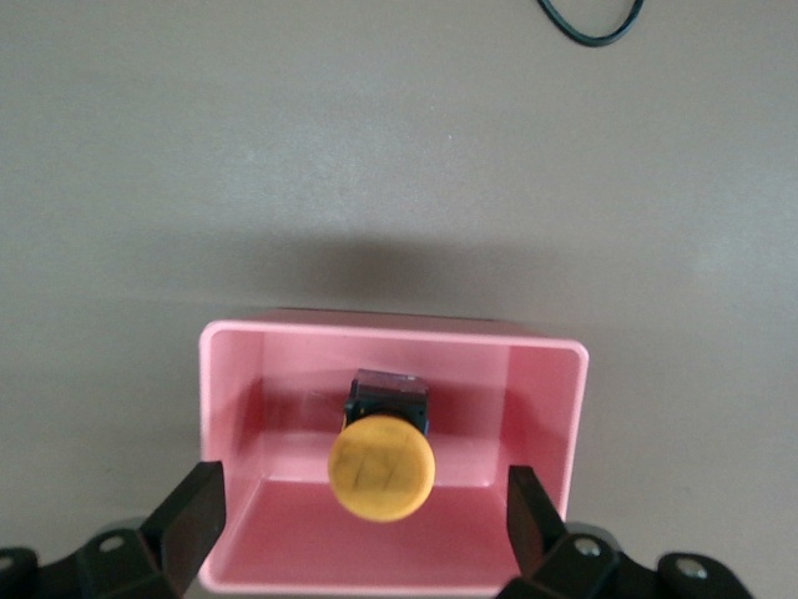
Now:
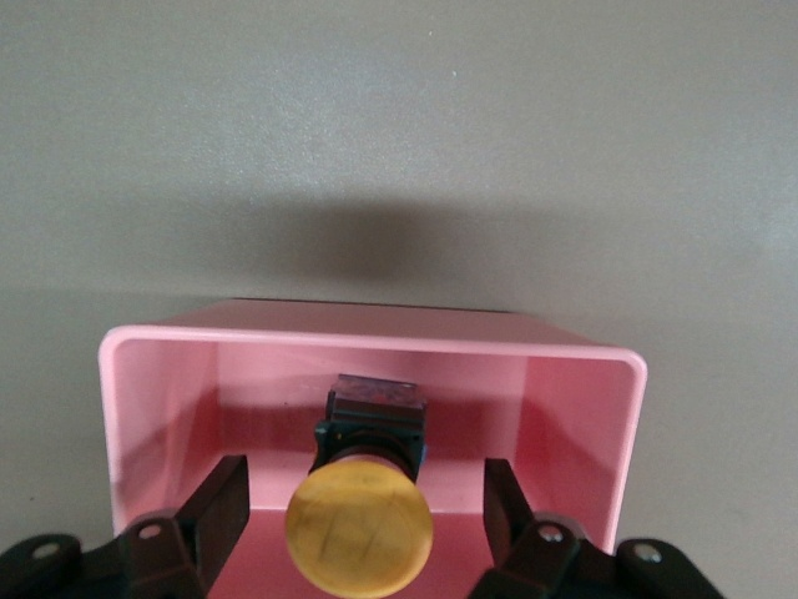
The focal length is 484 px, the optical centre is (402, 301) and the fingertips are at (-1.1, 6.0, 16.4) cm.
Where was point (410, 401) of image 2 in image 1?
[416, 388]
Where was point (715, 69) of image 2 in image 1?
[649, 134]
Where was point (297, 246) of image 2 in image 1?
[328, 267]
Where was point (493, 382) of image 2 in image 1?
[478, 375]
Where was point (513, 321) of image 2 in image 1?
[494, 324]
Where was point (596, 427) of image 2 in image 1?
[554, 405]
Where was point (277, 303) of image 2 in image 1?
[312, 311]
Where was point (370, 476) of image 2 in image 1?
[390, 427]
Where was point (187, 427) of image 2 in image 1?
[244, 405]
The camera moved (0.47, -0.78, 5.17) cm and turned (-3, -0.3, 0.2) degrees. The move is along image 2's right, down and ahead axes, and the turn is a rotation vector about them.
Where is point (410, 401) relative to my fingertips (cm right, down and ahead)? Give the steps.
Match in image 1: (416, 388)
Lens distortion: small
Corrected for the turn = (416, 388) rotated by (3, 0.3, -0.2) degrees = (419, 362)
Disparity in y = 362 - 401 = -39 px
Pixels from centre = 362 - 301 = 61 px
Depth = (focal length × move down - pixels from centre × move ahead) / disparity = (484 × (-0.78) - 61 × 5.17) / (-39) = (-377.52 - 315.37) / (-39) = -692.89 / (-39) = 17.8 cm
Right of the camera = (x - centre x) × depth / focal length = (410 - 402) × 17.8 / 484 = 0.3 cm
Down from the camera = (y - centre y) × depth / focal length = (401 - 301) × 17.8 / 484 = 3.7 cm
Offset = (right, down, depth) - fingertips = (0.3, 3.7, 17.8) - (-1.1, 6.0, 16.4) = (1.4, -2.3, 1.4) cm
If I closed now, would that point be between the fingertips? no
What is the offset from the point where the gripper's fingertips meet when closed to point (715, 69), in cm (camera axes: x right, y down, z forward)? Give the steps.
Match in image 1: (649, 134)
Lens distortion: small
Corrected for the turn = (649, 134) rotated by (3, 0.3, -0.2) degrees = (657, 104)
Disparity in x = 657 - 715 = -58 px
Pixels from centre = 657 - 402 = 255 px
Depth = (focal length × move right - pixels from centre × move ahead) / disparity = (484 × 0.47 - 255 × 5.17) / (-58) = (227.48 - 1318.35) / (-58) = -1090.87 / (-58) = 18.8 cm
Right of the camera ≈ 12.3 cm
Down from the camera ≈ -9.1 cm
Offset = (right, down, depth) - fingertips = (12.3, -9.1, 18.8) - (-1.1, 6.0, 16.4) = (13.4, -15.1, 2.4) cm
If I closed now, would that point be between the fingertips? no
